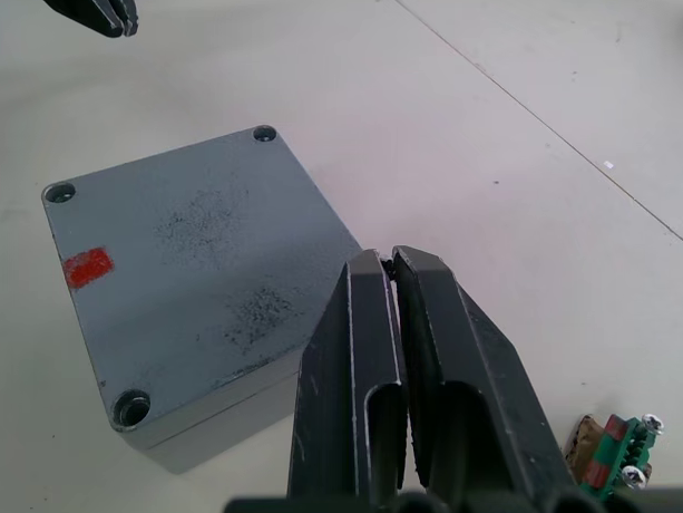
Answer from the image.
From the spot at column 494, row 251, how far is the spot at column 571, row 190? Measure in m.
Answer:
Straight line: 0.068 metres.
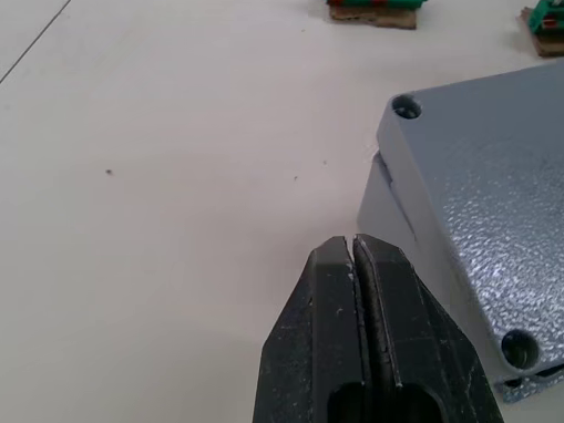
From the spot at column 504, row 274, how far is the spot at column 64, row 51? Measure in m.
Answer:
Straight line: 0.192 metres.
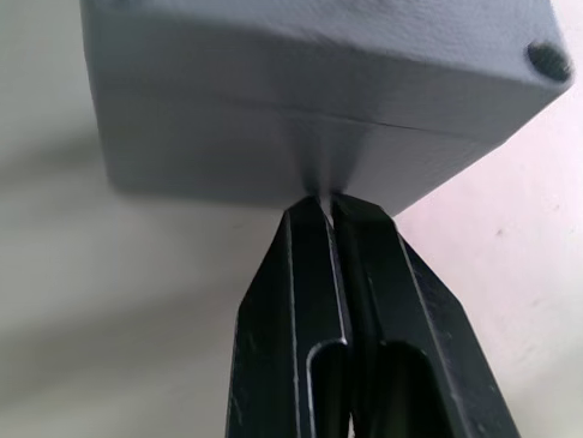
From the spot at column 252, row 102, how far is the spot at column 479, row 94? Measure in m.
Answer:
Straight line: 0.034 metres.
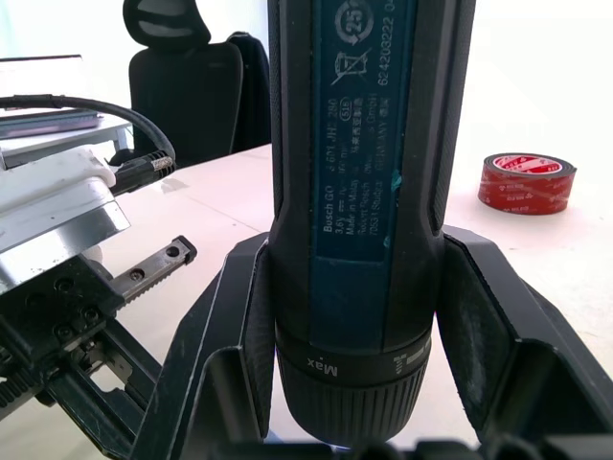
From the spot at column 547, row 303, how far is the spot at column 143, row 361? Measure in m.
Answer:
Straight line: 0.132 metres.
